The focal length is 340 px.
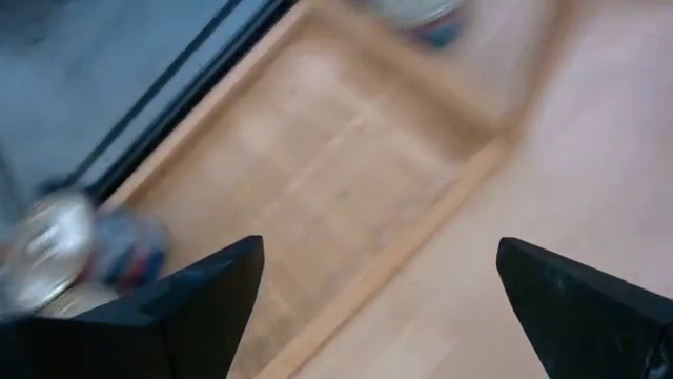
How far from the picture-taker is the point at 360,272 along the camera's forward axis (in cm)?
26.4

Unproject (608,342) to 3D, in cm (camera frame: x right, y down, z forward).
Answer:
(5.1, 2.9, 6.4)

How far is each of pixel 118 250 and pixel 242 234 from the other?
10.1cm

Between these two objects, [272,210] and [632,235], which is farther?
[272,210]

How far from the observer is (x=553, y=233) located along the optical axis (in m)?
0.24

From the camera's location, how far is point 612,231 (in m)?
0.23

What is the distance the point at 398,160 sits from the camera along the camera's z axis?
0.28m

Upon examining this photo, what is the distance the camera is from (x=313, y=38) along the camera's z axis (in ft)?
1.10

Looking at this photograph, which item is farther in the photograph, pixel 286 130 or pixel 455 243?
pixel 286 130

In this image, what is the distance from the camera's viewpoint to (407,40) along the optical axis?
28.6 cm

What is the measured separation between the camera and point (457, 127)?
27.3 centimetres

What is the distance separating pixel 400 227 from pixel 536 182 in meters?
0.11

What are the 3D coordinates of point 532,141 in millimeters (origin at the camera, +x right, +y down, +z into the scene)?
(148, -39, 259)

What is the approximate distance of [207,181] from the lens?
329 mm

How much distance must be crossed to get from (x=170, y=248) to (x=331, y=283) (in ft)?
0.53

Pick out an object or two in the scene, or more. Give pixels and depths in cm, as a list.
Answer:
- shelf (347, 158): 29.4 cm

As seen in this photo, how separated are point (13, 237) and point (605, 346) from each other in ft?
1.19

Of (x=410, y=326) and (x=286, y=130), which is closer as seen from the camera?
(x=410, y=326)
